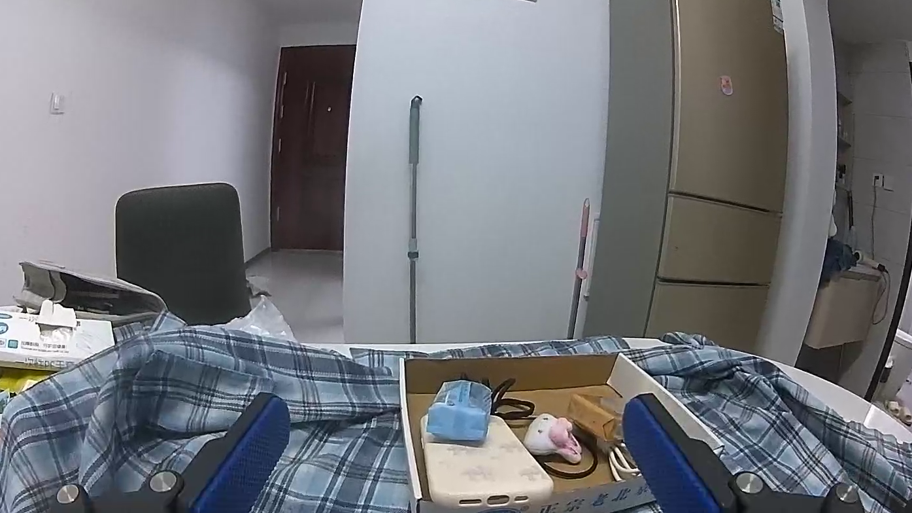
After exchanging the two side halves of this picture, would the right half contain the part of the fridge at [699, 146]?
no
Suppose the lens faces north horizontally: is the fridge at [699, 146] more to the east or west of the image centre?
east
